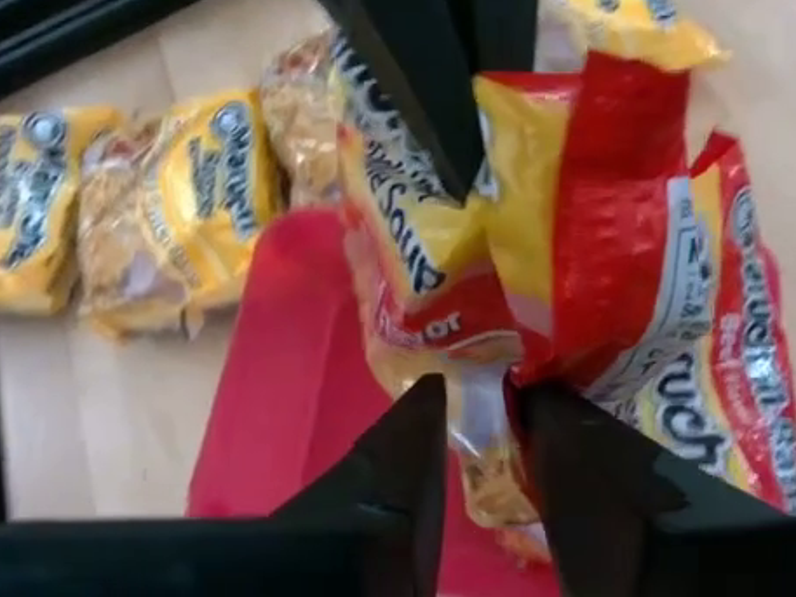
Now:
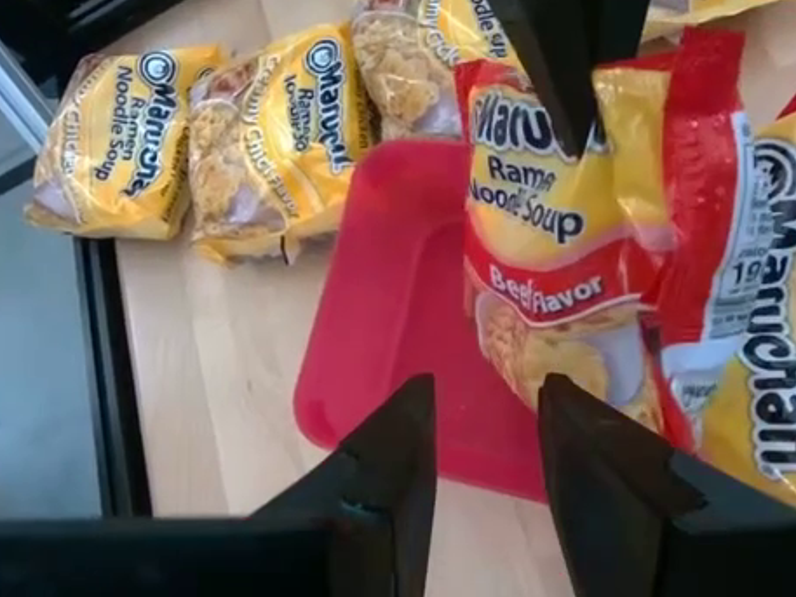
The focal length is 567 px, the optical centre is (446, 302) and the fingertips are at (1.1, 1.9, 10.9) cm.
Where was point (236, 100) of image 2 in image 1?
[133, 164]
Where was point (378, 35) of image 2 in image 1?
[288, 100]
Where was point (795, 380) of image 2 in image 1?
[714, 456]
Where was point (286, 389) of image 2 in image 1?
[184, 475]
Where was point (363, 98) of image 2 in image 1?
[272, 163]
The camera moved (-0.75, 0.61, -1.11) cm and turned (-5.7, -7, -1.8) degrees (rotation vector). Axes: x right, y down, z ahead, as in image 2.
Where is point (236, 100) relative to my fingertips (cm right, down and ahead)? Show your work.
Same point in image 1: (133, 164)
Lens distortion: small, but the shift is too small to rely on once the turn is undone
Estimated depth ≈ 30.9 cm
Right of the camera = (x - centre x) · depth / focal length = (236 - 446) · 30.9 / 567 = -11.4 cm
Down from the camera = (y - centre y) · depth / focal length = (100 - 302) · 30.9 / 567 = -11.0 cm
Offset = (right, down, depth) - fingertips = (-11.4, -11.0, 30.9) - (1.1, 1.9, 10.9) = (-12.5, -12.9, 20.0) cm
Between the fingers? no
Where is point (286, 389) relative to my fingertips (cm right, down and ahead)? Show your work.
Same point in image 1: (184, 475)
Lens distortion: small, but the shift is too small to rely on once the turn is undone
Estimated depth ≈ 29.6 cm
Right of the camera = (x - centre x) · depth / focal length = (286 - 446) · 29.6 / 567 = -8.4 cm
Down from the camera = (y - centre y) · depth / focal length = (389 - 302) · 29.6 / 567 = 4.5 cm
Offset = (right, down, depth) - fingertips = (-8.4, 4.5, 29.6) - (1.1, 1.9, 10.9) = (-9.5, 2.6, 18.7) cm
Between the fingers? no
